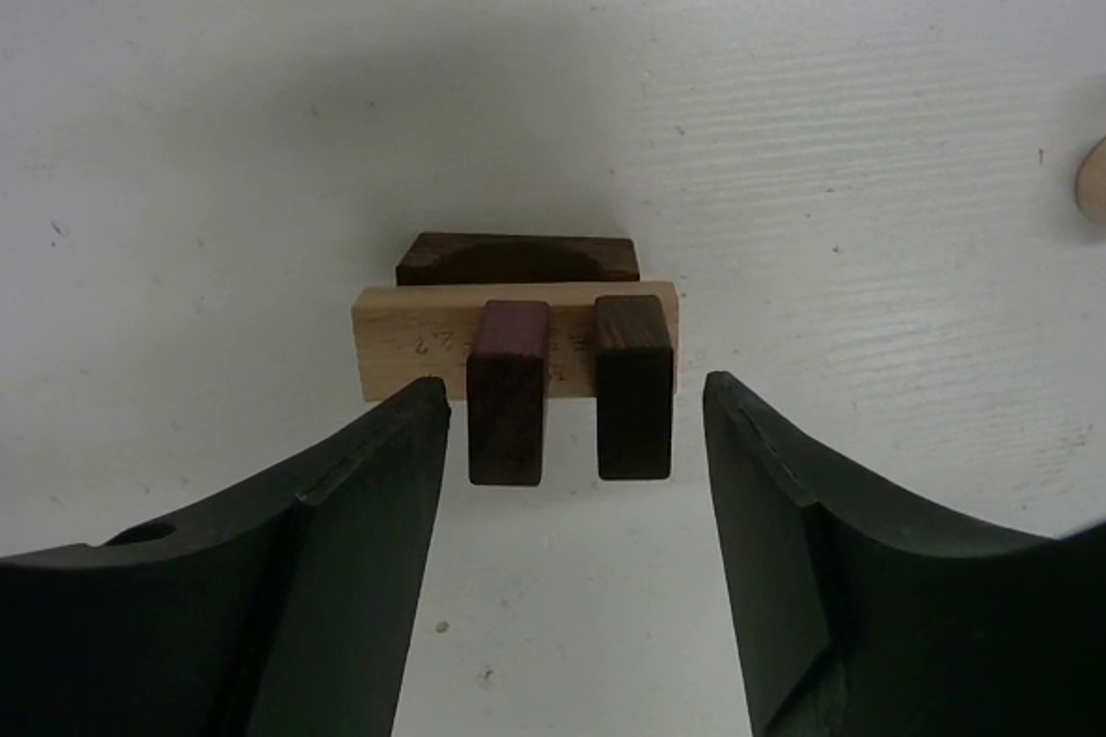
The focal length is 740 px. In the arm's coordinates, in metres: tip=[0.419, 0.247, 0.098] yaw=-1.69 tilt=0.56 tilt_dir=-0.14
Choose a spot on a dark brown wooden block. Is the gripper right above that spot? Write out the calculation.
Dark brown wooden block: pixel (636, 355)
Where the gripper would land: (577, 350)
Error right in the picture ~ 0.012 m
Error up in the picture ~ 0.009 m
Picture right, in the arm's axes = (cos(yaw), sin(yaw)) = (cos(-1.69), sin(-1.69)) = (-0.119, -0.993)
Picture up, in the arm's axes = (-sin(yaw), cos(yaw)) = (0.993, -0.119)
Move = error right * picture right + error up * picture up = 0.012 * (-0.119, -0.993) + 0.009 * (0.993, -0.119) = (0.008, -0.013) m
New position = tip + move = (0.419, 0.247) + (0.008, -0.013) = (0.427, 0.234) m
Length of the move = sqrt(0.008**2 + (-0.013)**2) = 0.015 m
Lined up (within 0.02 m)? 0.015 < 0.02, so yes
